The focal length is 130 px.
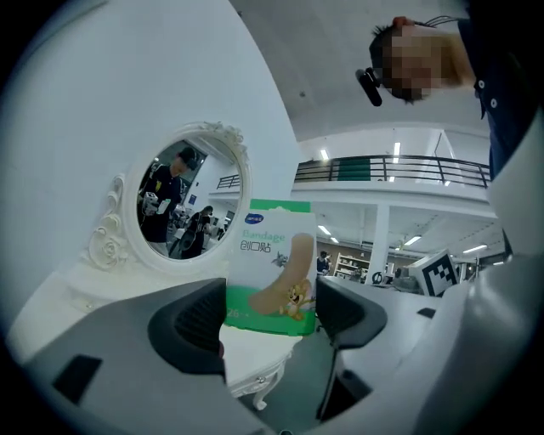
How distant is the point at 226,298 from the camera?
81mm

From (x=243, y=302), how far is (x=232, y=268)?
0.03m

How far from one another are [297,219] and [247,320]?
0.08m

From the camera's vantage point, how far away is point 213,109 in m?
0.46

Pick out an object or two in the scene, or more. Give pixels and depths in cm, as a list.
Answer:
- box (273, 267): 9.0 cm

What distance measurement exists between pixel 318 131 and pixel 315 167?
2.17 metres

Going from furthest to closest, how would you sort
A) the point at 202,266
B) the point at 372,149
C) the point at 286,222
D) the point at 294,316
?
the point at 372,149 → the point at 202,266 → the point at 286,222 → the point at 294,316

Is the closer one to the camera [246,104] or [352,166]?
[246,104]

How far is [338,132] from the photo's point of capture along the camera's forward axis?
157.41 inches

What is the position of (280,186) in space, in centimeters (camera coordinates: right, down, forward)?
(6.7, -22.1, 96.2)

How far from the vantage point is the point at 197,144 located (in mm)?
469

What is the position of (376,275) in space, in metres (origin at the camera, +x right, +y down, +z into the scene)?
(1.514, 0.880, 1.475)

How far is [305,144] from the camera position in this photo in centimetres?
501.8

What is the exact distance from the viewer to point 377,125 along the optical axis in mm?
2981

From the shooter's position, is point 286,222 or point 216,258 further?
point 216,258

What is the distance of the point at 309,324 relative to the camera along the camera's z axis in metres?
0.07

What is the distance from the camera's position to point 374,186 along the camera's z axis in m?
2.03

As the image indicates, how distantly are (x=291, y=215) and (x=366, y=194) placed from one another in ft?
9.00
